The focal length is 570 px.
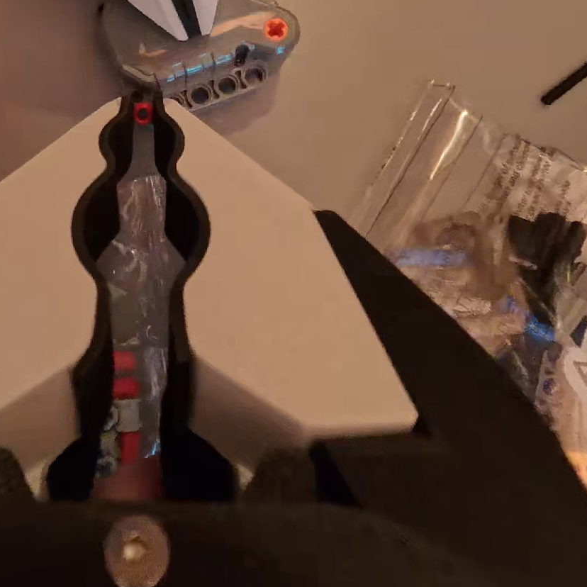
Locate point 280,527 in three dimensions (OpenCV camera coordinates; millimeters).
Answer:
(-2, 20, 59)

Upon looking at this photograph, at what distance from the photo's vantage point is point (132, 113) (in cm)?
12.6

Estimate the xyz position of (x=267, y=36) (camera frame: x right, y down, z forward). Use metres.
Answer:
(-0.006, -0.067, 0.141)

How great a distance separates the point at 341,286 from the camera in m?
0.087

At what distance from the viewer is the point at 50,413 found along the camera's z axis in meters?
0.068

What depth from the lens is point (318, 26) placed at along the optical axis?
6.68 inches

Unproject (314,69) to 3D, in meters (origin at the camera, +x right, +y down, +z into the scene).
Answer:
(0.007, -0.069, 0.171)

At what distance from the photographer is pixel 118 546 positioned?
0.055 m

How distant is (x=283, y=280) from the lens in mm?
86

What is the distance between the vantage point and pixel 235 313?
8.0 centimetres

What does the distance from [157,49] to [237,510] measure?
0.119 metres

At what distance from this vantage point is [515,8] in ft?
0.598

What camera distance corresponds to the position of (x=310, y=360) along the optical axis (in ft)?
0.254
